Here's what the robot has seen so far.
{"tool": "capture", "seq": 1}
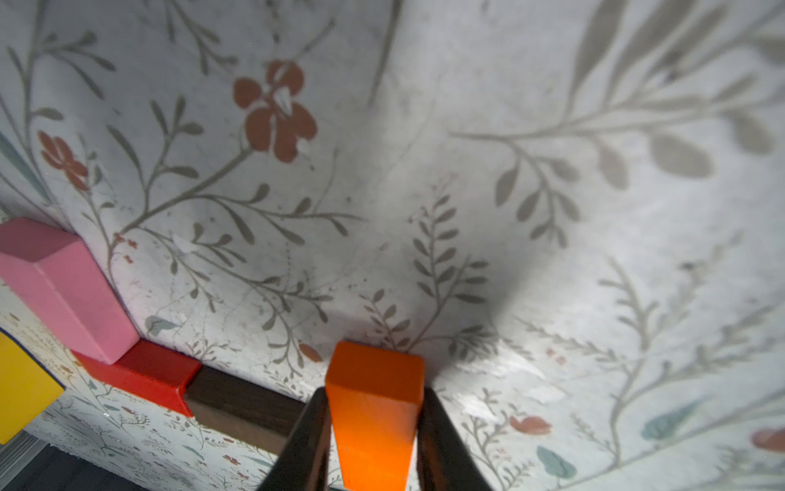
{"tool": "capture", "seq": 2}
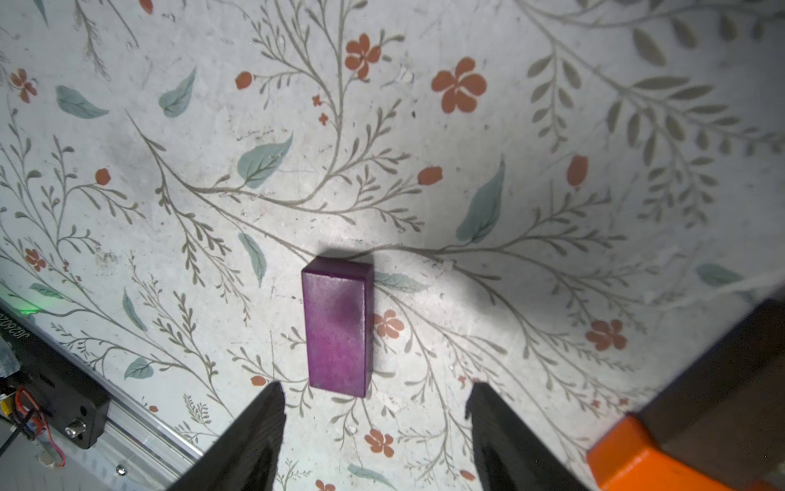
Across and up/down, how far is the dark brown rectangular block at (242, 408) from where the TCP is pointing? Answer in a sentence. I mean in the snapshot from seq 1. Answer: Getting the TCP in line with the dark brown rectangular block at (242, 408) takes 64 mm to the left and 33 mm down.
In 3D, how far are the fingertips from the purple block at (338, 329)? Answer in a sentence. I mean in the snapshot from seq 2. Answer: The straight-line distance between the gripper tips and the purple block at (338, 329) is 34 mm.
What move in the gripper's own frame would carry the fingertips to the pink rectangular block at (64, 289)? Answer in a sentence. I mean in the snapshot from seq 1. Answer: Along the gripper's own axes, the pink rectangular block at (64, 289) is offset from the fingertips by 118 mm to the left, 27 mm up and 20 mm forward.
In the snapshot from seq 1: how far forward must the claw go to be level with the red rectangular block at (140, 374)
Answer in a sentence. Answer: The along-axis distance from the fingertips to the red rectangular block at (140, 374) works out to 26 mm.
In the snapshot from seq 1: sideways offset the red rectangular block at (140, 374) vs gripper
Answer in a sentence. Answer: In the left-right direction, the red rectangular block at (140, 374) is displaced from the claw by 113 mm to the left.
